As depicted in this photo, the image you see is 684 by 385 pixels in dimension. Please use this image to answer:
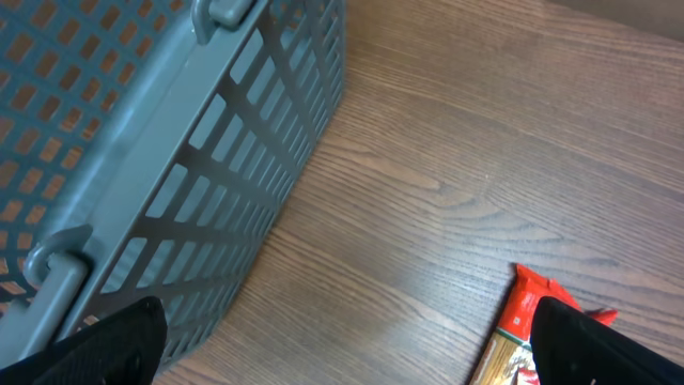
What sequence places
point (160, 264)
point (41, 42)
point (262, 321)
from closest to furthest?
point (160, 264)
point (41, 42)
point (262, 321)

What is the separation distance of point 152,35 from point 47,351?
1.338 ft

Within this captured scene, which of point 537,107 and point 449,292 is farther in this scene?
point 537,107

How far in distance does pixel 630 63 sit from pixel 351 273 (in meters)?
0.38

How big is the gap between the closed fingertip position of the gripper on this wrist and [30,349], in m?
0.10

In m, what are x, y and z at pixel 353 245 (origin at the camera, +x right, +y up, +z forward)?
(0.010, -0.055, 0.372)

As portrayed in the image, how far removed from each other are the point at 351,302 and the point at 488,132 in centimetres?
23.6

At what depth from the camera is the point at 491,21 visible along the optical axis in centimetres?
40.5

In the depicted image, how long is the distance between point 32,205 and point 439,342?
424mm

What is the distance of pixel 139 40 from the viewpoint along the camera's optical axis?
369 mm

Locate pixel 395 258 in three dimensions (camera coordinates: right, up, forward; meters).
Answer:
(0.054, -0.068, 0.364)

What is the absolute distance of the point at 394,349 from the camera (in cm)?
34.6

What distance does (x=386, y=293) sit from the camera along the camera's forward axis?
35.8cm

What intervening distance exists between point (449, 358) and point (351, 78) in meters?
0.32

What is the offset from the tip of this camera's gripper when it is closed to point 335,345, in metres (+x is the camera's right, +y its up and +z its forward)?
(-0.008, -0.122, 0.258)

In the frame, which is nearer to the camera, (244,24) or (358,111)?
(244,24)

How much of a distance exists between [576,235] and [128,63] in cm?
50.2

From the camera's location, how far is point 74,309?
123mm

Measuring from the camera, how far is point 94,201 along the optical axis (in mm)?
377

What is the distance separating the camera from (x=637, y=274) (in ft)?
1.10

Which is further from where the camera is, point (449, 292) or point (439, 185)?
point (439, 185)

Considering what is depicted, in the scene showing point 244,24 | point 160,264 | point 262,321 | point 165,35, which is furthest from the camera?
point 165,35

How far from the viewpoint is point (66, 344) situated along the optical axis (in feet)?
0.22

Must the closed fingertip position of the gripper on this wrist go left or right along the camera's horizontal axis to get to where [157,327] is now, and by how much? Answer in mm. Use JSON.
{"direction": "left", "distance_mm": 49}

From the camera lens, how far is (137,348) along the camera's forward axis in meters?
0.08

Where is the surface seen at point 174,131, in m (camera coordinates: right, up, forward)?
(-0.066, 0.024, 0.135)

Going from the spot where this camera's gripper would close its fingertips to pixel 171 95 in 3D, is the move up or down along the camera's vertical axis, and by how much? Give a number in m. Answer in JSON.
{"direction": "up", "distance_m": 0.073}
